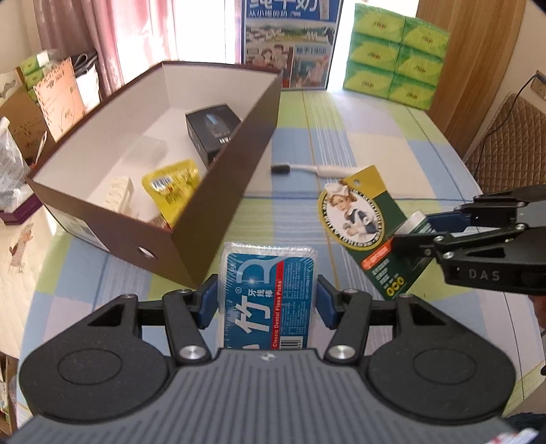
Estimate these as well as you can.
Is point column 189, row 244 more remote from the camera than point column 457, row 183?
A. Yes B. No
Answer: B. No
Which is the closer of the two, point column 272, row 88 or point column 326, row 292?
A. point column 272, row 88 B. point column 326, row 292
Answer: B. point column 326, row 292
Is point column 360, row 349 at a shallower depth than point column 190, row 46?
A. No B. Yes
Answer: B. Yes
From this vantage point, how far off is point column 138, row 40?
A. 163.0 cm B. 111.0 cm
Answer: B. 111.0 cm
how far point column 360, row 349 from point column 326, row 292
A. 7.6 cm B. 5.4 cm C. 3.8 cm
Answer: B. 5.4 cm
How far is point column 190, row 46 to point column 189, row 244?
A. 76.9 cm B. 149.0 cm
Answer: B. 149.0 cm
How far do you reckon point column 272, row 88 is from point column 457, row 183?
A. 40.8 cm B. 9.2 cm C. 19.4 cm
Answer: A. 40.8 cm
